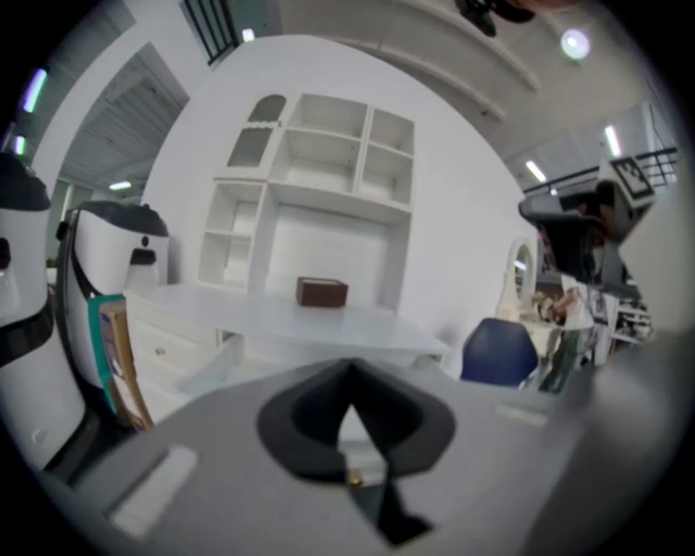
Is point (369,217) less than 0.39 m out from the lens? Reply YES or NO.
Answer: NO
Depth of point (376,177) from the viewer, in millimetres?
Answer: 927 mm
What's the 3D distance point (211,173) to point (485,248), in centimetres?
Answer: 208.1 cm
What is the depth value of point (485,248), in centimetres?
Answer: 110.1 cm
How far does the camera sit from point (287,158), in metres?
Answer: 0.750 m
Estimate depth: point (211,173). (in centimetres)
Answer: 75.4 cm
